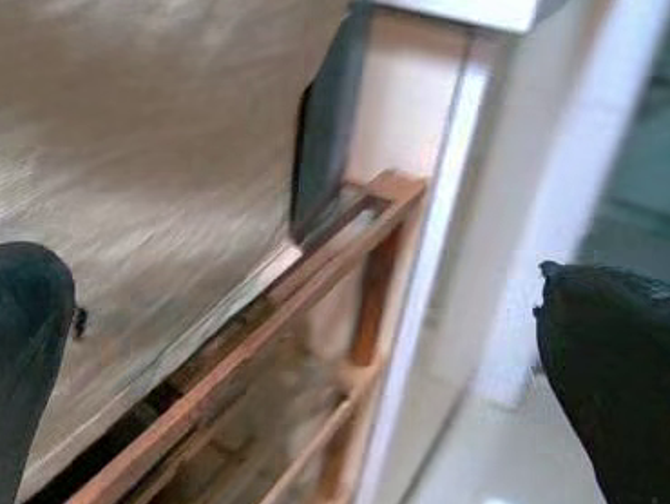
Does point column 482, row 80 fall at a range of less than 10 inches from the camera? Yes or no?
No.
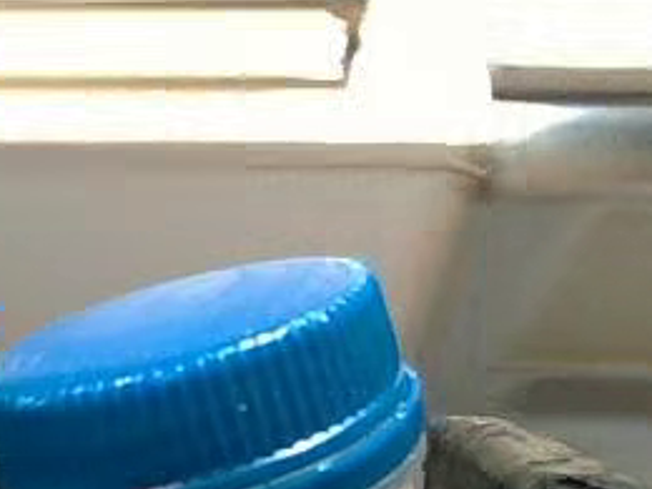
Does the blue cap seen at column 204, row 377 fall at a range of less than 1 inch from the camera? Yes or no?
No.
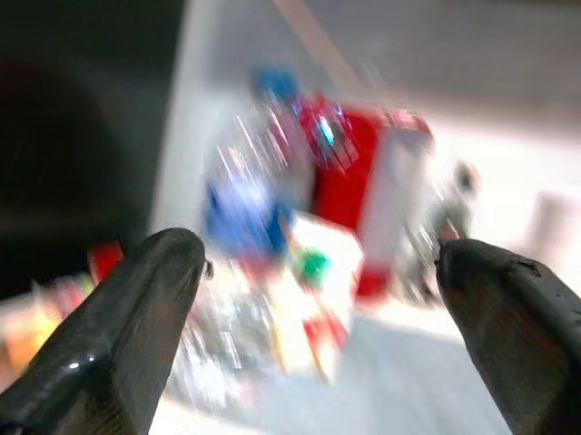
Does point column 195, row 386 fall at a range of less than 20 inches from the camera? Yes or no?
Yes.
